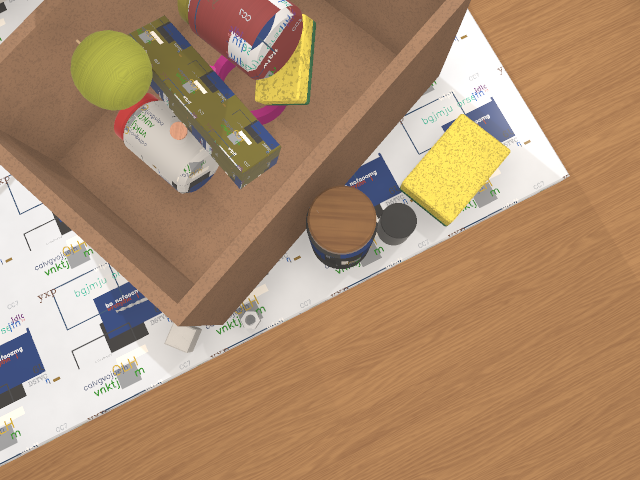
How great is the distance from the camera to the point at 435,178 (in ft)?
1.894

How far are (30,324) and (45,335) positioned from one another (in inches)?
0.90

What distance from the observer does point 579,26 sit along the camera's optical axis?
1441mm

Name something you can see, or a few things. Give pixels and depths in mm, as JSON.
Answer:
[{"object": "cylinder", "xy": [396, 223], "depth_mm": 546}, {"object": "jar", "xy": [341, 226], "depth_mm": 469}]

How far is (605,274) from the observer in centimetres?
133.0

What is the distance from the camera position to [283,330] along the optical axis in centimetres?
133.3

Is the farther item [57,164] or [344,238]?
[57,164]

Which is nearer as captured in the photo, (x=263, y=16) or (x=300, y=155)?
(x=263, y=16)

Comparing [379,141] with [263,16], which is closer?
[263,16]

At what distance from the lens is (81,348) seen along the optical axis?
0.588 m

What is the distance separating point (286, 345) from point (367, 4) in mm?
935

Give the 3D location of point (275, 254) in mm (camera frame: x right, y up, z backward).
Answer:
(-49, -16, -552)

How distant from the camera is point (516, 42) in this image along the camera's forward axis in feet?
4.721

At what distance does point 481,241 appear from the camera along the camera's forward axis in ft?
4.441

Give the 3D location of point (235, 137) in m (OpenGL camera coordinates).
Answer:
(-0.084, 0.102, -0.501)

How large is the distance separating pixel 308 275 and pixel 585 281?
1.025m

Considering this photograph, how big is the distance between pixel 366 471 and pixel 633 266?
0.876 metres

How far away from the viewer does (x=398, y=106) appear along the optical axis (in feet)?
1.791
